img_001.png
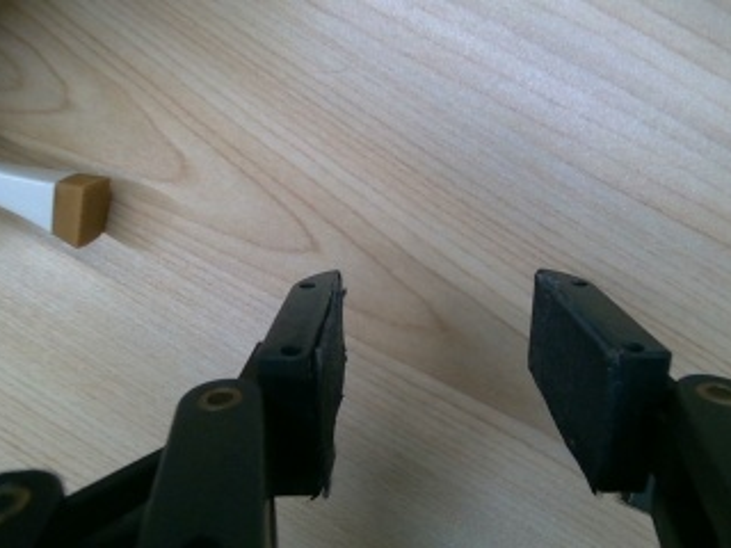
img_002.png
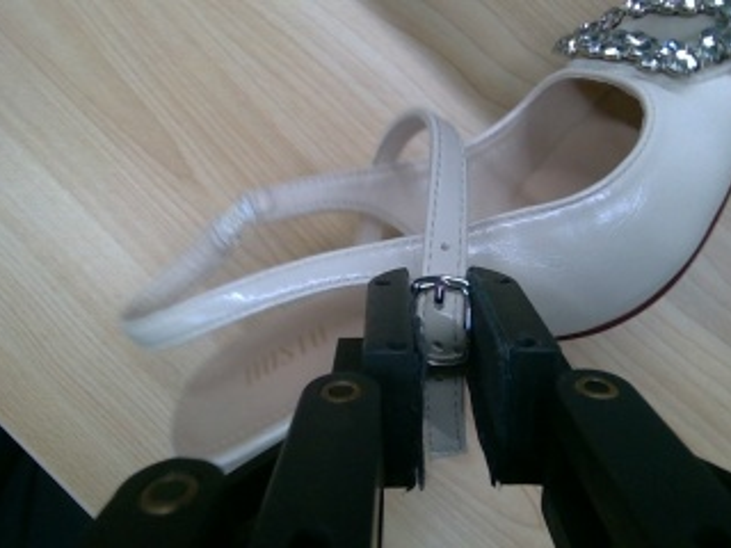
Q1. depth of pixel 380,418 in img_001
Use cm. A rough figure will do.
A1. roughly 13 centimetres

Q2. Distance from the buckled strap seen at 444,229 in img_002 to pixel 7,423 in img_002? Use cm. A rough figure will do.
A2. roughly 20 centimetres

